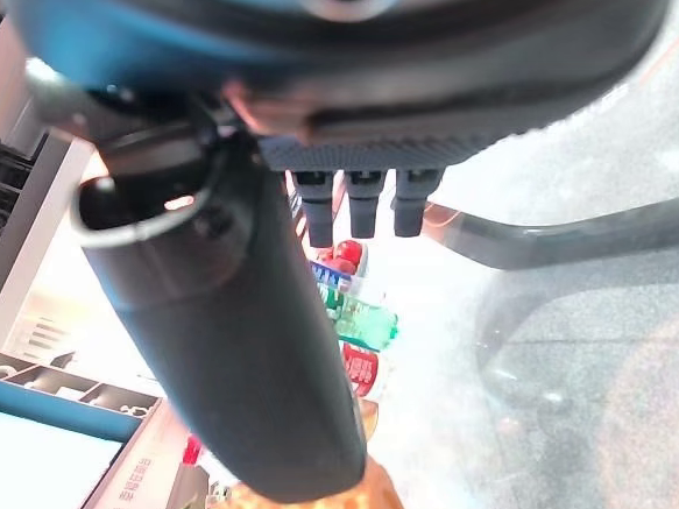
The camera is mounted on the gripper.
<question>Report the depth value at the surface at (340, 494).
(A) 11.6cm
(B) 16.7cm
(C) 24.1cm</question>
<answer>A</answer>
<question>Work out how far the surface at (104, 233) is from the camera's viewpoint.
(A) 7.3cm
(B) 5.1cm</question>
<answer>B</answer>
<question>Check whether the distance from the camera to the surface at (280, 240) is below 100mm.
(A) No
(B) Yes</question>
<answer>B</answer>
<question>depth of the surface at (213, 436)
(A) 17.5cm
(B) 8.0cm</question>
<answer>B</answer>
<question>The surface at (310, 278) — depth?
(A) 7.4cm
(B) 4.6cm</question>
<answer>A</answer>
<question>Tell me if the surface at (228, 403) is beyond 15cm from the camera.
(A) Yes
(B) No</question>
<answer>B</answer>
